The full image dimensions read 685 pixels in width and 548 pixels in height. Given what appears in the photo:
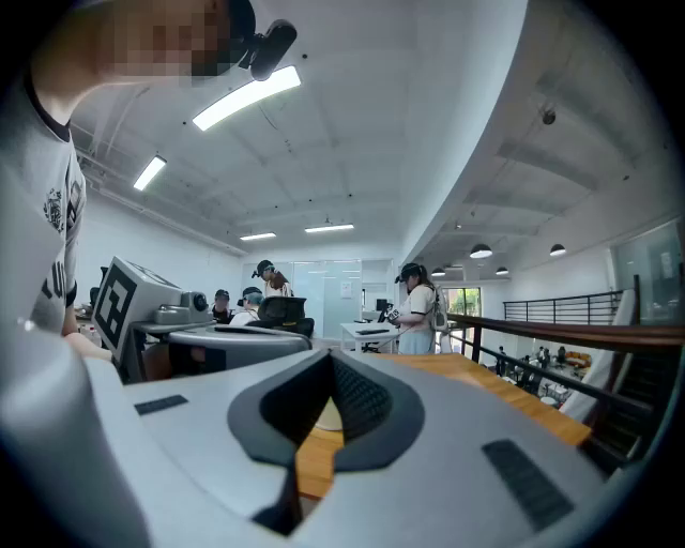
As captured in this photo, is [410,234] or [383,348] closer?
[410,234]

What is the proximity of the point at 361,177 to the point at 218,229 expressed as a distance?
14.436 feet

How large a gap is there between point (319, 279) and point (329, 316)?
1.130 meters

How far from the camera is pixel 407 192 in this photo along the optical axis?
2.869m

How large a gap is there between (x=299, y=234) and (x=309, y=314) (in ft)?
8.509

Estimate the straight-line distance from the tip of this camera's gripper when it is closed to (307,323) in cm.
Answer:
108.6

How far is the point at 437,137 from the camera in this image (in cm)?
123.0

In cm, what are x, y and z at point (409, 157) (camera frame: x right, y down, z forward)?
(129.3, -196.4, 228.0)

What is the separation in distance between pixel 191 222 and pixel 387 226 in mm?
5603

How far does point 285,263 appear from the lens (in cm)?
526.9

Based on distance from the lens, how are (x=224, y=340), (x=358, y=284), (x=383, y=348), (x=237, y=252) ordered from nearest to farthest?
(x=224, y=340) < (x=383, y=348) < (x=358, y=284) < (x=237, y=252)

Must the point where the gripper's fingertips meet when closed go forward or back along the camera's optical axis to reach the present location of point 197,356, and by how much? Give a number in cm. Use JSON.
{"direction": "back", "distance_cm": 1.9}

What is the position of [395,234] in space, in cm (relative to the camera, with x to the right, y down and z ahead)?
(180.2, -110.4, 448.7)

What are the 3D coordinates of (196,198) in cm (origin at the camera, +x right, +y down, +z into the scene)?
(-386.6, -209.6, 351.8)

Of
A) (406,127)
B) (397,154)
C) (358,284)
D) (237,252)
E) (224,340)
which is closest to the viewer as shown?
(224,340)

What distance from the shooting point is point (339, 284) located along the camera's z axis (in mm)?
4746

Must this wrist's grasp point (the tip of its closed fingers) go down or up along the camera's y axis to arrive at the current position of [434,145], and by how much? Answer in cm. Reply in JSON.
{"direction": "up", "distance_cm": 147.7}

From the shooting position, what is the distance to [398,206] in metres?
3.727

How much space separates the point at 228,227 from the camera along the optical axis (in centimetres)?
468.1

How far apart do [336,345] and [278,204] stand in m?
4.097

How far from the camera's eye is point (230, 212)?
4.400m

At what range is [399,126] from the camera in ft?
6.399

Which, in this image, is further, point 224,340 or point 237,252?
point 237,252

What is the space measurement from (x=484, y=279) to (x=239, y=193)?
8.832 metres

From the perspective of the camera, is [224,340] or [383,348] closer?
[224,340]

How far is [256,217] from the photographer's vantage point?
461.8 centimetres

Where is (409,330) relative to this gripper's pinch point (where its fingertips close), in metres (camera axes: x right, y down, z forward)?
(0.709, 0.480, 1.269)
